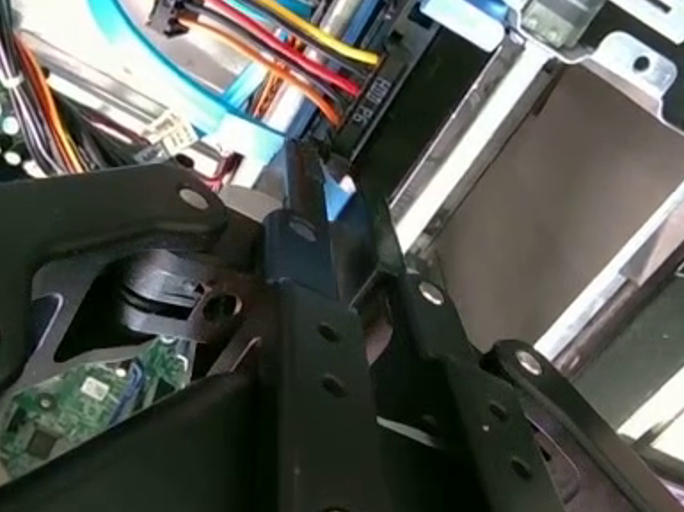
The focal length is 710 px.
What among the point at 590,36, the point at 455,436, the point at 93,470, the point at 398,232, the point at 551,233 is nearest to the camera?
the point at 93,470

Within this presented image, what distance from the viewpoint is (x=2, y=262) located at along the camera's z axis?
0.251 ft

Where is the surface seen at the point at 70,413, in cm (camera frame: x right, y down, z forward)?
(-14.9, 8.7, 37.5)

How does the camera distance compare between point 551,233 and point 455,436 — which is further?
point 551,233

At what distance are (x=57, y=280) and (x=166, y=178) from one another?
0.091 ft

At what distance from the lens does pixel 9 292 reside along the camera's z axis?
0.241ft

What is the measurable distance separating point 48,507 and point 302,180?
8.3 cm

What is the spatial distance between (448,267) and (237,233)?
0.202 metres

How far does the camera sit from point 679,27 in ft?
0.441

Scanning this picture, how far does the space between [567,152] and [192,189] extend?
0.571 ft

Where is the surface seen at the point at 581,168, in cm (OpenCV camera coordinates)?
(7.6, -2.8, 23.3)

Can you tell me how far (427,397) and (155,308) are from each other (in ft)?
0.141

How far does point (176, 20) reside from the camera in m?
0.154

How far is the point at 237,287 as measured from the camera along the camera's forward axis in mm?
110

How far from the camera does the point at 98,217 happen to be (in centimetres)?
9.2

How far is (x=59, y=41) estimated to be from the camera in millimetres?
297

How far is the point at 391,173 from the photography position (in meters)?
0.165

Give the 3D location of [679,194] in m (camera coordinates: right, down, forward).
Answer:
(0.069, -0.013, 0.152)

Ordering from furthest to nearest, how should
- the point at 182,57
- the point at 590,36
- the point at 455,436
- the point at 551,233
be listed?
1. the point at 182,57
2. the point at 551,233
3. the point at 590,36
4. the point at 455,436

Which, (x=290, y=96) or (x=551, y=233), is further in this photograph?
(x=551, y=233)

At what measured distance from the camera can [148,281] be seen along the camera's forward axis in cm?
10.4

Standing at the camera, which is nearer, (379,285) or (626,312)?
(379,285)

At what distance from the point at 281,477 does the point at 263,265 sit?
4.3 centimetres
